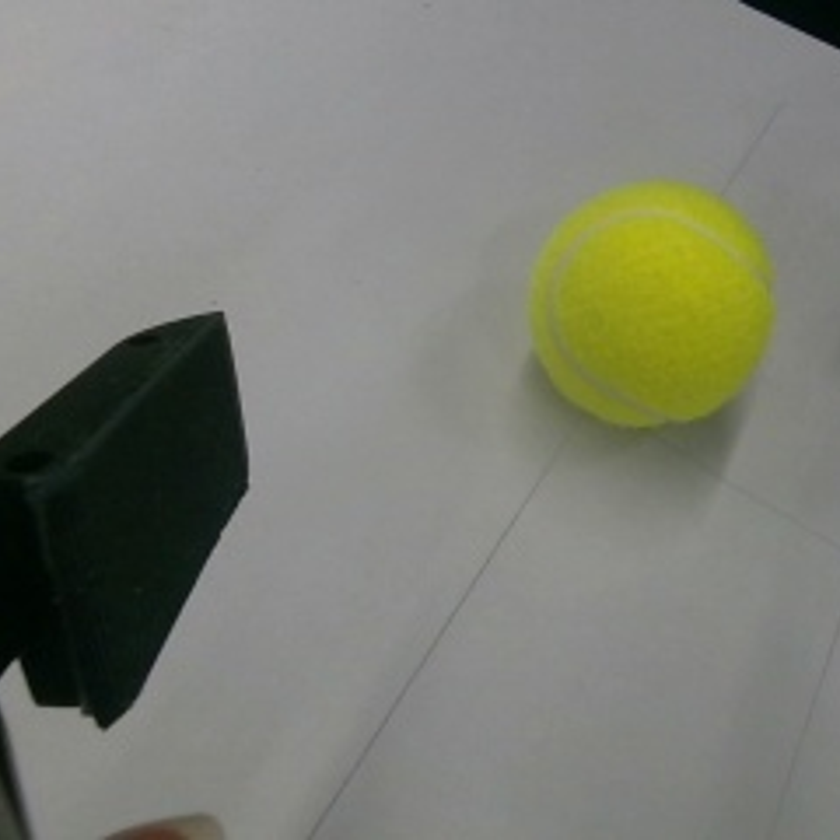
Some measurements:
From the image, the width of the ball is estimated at 0.062 meters.
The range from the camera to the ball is 0.183 meters.
